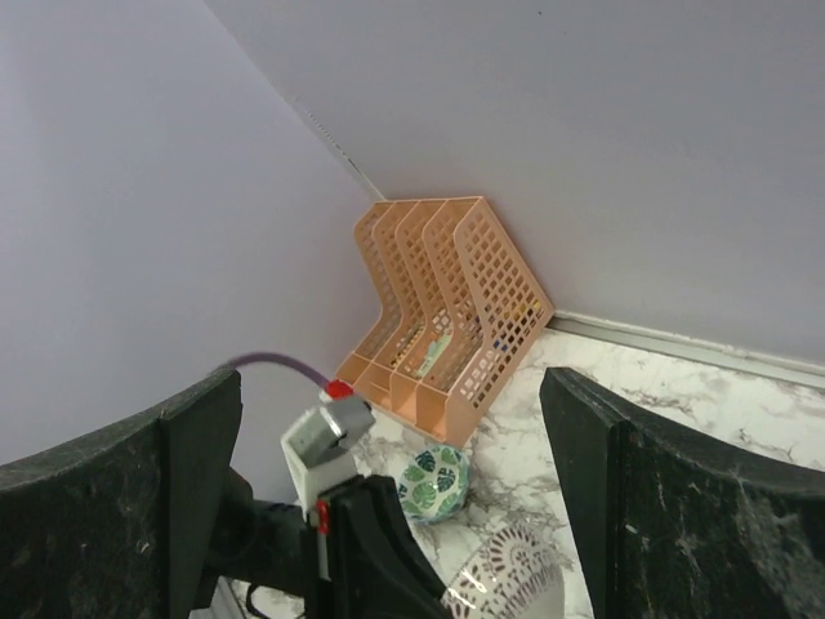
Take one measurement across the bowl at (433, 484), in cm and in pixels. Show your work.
True span ~ 11.1 cm
Edges: (433, 446), (433, 521)
Span in pixels = 521 - 446 = 75 px
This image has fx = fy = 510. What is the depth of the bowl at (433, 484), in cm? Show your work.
Depth = focal length * true span / span in pixels = 510 * 11.1 / 75 = 75.5 cm
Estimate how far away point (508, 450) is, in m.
0.783
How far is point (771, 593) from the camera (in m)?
0.061
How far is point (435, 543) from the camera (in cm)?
74.8
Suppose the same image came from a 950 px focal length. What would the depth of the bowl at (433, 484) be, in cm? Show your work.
Depth = focal length * true span / span in pixels = 950 * 11.1 / 75 = 140.6 cm
